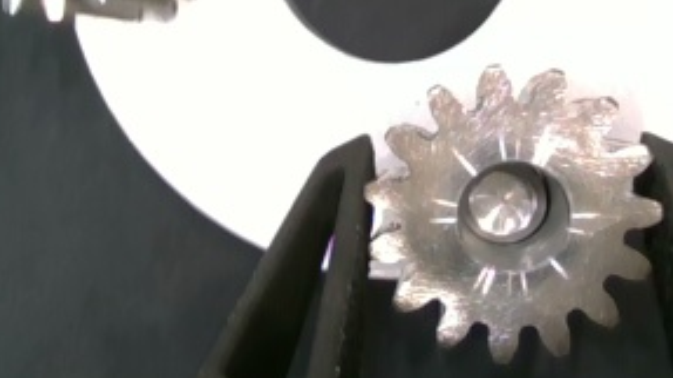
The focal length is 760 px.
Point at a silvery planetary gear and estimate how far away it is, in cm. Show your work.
Position in the image: (507, 207)
Opposite edges: (495, 66), (528, 327)
Size in the image = sqrt((528 - 495)**2 + (327 - 66)**2) = 263 px
Physical size ~ 3.7 cm
Distance = focal length * physical size / size in the image = 760 * 3.7 / 263 = 10.7 cm
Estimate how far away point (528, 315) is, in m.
0.108
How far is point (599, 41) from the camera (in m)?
0.145
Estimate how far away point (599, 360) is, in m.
0.161
